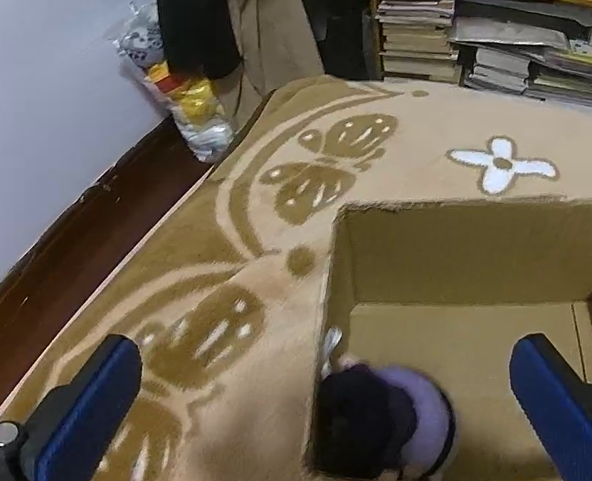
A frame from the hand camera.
Estimate the depth separation of the point at x=145, y=144 relative to the point at x=382, y=472. Reply in plain English. Answer: It's 106.5cm deeper.
How far away does the point at x=53, y=220 sit from the point where this was shot? Reply in plain English. Answer: It's roughly 105.3cm from the lens.
Find which of the point at x=334, y=277 and the point at x=338, y=165 lies farther from the camera. Reply in plain English. Answer: The point at x=338, y=165 is the more distant one.
